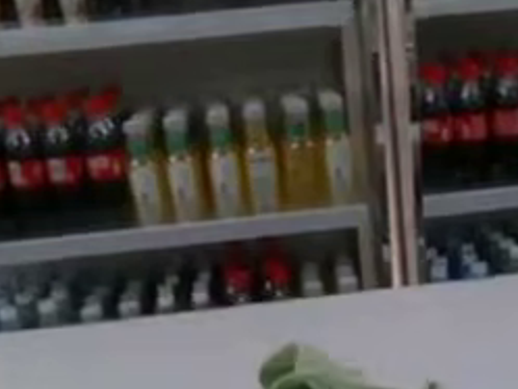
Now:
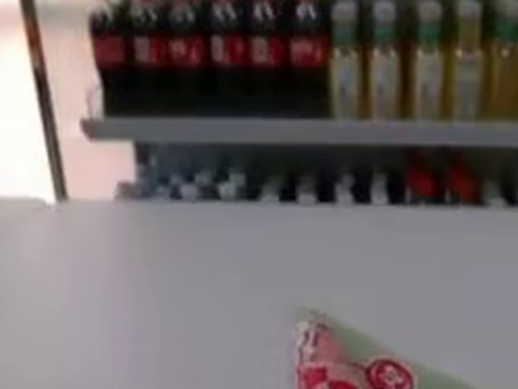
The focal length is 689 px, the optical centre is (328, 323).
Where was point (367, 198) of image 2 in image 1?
[188, 299]
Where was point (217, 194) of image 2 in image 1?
[37, 313]
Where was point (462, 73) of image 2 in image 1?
[257, 170]
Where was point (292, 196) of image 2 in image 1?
[114, 307]
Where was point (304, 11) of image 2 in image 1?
[96, 129]
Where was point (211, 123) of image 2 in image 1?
[17, 245]
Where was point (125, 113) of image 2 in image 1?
out of view
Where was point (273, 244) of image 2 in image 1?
out of view
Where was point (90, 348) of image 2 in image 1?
out of view
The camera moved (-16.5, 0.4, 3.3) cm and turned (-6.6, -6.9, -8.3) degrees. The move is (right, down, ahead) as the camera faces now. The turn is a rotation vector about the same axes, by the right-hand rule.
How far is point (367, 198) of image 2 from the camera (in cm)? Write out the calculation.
In image 1: (188, 299)
Lens distortion: small
With the camera's turn undone = (188, 299) rotated by (6.6, 6.9, 8.3) degrees = (282, 206)
Parallax in x = 282 - 367 = -85 px
Pixels from centre = 282 - 328 = -46 px
Depth = (focal length * move right - pixels from centre * move ahead) / parallax = (689 * (-16.5) - (-46) * 3.3) / (-85) = (-11368.5 - (-151.8)) / (-85) = -11216.7 / (-85) = 132.0 cm
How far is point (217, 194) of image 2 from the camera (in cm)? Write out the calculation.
In image 1: (37, 313)
Lens distortion: small
With the camera's turn undone = (37, 313) rotated by (6.6, 6.9, 8.3) degrees = (138, 200)
Parallax in x = 138 - 217 = -79 px
Pixels from centre = 138 - 328 = -190 px
Depth = (focal length * move right - pixels from centre * move ahead) / parallax = (689 * (-16.5) - (-190) * 3.3) / (-79) = (-11368.5 - (-627)) / (-79) = -10741.5 / (-79) = 136.0 cm
